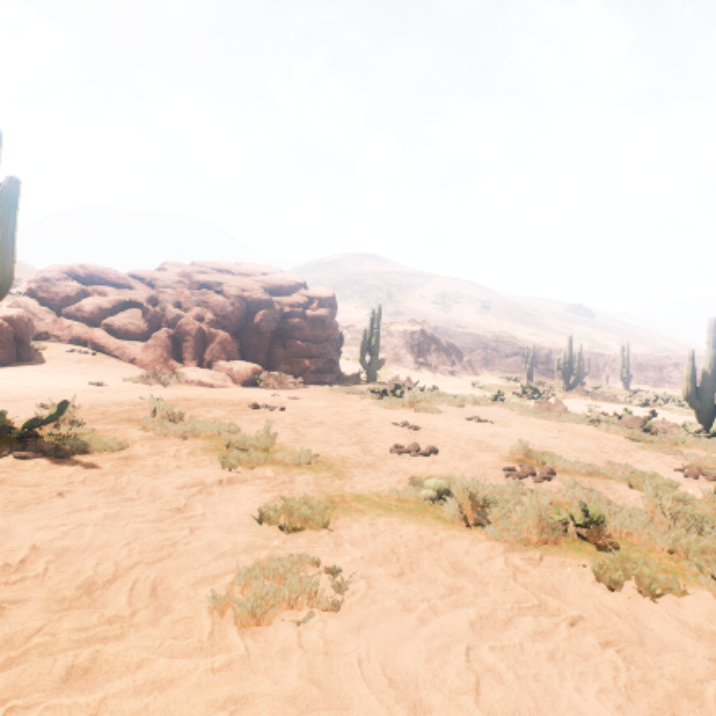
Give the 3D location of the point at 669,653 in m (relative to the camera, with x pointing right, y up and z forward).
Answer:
(1.68, -1.57, 3.02)

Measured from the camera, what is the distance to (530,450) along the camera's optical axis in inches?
334

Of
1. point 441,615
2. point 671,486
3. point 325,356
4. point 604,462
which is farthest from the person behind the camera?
point 325,356

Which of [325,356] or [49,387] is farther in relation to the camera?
[325,356]

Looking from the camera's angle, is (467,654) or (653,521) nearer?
(467,654)

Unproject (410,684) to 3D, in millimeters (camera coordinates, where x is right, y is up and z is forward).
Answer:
(232, -1444, 2511)

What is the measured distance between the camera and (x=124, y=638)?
2.61 m

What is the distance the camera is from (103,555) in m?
3.48

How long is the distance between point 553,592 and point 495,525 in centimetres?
90

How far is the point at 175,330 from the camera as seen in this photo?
17427mm

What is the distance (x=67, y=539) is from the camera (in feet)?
12.0

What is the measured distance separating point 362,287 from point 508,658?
7370cm

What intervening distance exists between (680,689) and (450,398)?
14.4m

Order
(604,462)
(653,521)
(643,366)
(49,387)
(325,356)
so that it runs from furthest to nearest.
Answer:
(643,366), (325,356), (49,387), (604,462), (653,521)

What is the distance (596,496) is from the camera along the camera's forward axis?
232 inches

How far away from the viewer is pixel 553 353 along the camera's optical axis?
60180mm

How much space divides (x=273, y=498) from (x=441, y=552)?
5.55 feet

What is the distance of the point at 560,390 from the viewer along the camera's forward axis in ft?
110

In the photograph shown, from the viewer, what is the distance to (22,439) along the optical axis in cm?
618

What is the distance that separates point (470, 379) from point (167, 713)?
33762mm

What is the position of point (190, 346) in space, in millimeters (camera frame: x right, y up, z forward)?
(-5490, 429, 17023)

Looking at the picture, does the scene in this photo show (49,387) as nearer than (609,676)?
No

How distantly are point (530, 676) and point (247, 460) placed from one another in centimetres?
412
